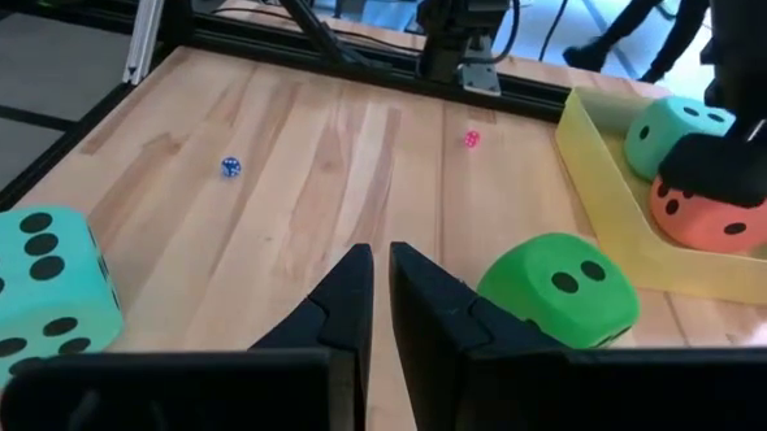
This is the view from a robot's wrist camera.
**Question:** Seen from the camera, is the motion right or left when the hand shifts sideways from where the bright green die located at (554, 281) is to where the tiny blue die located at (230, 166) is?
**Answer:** left

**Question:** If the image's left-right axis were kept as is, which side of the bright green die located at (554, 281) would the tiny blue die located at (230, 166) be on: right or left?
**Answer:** left

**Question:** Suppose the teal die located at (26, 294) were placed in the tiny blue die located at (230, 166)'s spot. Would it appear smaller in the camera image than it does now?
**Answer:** yes

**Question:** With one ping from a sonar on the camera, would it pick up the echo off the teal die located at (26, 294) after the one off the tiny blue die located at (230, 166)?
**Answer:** no

